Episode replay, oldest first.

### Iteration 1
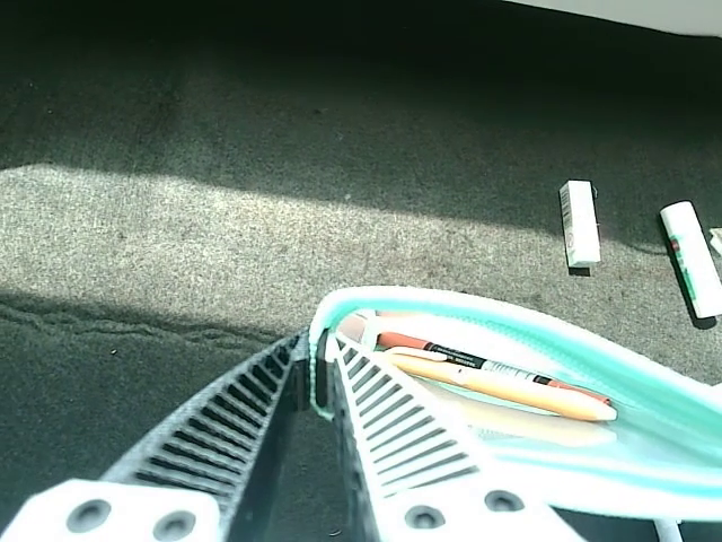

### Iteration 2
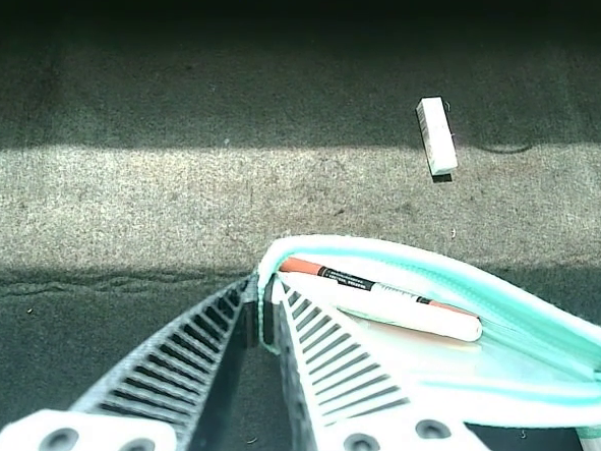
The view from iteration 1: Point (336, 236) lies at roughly 33.4cm from the camera.
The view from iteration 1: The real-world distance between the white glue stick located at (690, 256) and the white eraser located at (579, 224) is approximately 7.6cm.
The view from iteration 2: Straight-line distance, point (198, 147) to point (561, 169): 26.8cm.
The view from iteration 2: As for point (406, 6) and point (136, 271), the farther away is point (406, 6).
